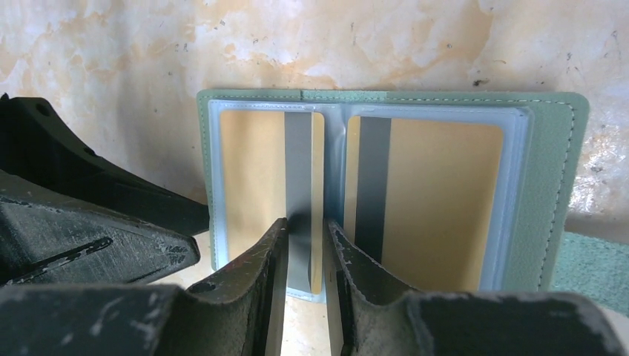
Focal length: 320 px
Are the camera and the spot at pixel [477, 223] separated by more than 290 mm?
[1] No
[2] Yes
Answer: 1
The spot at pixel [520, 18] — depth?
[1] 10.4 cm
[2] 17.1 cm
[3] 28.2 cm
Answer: 1
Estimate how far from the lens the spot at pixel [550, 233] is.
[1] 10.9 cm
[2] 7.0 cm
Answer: 1
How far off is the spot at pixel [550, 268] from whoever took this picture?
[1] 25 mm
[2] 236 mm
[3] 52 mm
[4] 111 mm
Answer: 4
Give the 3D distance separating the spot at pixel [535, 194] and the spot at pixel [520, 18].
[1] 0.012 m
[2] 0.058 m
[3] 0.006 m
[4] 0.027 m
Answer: 2
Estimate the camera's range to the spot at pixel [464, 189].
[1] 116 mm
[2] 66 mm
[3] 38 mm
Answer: 1
